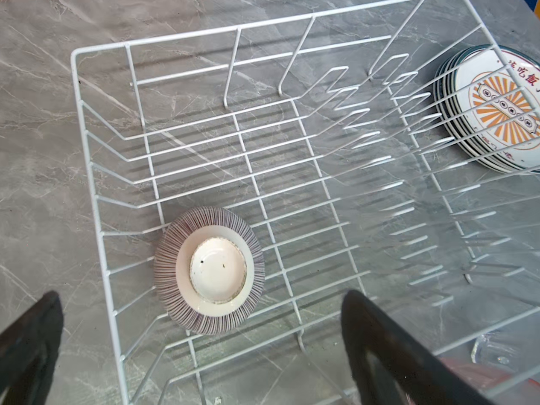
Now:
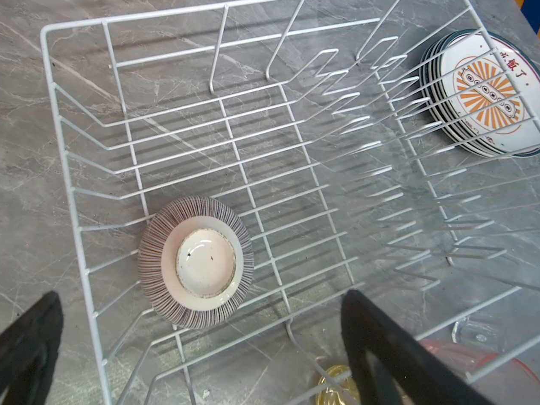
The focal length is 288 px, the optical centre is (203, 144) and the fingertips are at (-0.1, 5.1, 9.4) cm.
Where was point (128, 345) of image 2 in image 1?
[143, 349]
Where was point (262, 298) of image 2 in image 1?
[273, 308]
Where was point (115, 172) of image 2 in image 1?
[134, 182]
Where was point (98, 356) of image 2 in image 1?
[117, 356]
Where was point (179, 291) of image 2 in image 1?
[192, 296]
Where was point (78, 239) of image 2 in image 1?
[100, 243]
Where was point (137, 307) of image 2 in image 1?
[152, 312]
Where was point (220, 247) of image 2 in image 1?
[232, 256]
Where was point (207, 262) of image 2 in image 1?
[219, 270]
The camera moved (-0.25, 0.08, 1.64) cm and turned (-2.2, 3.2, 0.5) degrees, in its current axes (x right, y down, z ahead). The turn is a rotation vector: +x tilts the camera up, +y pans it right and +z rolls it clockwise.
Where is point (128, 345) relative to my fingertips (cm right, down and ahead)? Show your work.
In image 1: (143, 349)
Lens distortion: small
With the camera's turn undone = (143, 349) rotated by (2.2, -3.2, -0.5) degrees = (130, 336)
Shift in y = 336 − 345 = -9 px, too small to triangulate
Depth ≈ 27.6 cm
Right of the camera ≈ -7.1 cm
Down from the camera ≈ 18.1 cm
From the fingertips = (right, down, depth) − fingertips = (-7.1, 18.1, 27.6) − (-0.1, 5.1, 9.4) = (-7.0, 13.0, 18.2) cm
If I closed now, would that point be between the fingertips? no
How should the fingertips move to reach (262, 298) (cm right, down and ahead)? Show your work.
In image 1: (273, 308)
Lens distortion: small
With the camera's turn undone = (273, 308) rotated by (2.2, -3.2, -0.5) degrees = (256, 291)
Shift in y = 291 − 298 = -7 px, too small to triangulate
Depth ≈ 29.7 cm
Right of the camera ≈ 6.1 cm
Down from the camera ≈ 14.9 cm
From the fingertips = (right, down, depth) − fingertips = (6.1, 14.9, 29.7) − (-0.1, 5.1, 9.4) = (6.2, 9.8, 20.3) cm
If I closed now, would that point be between the fingertips? no
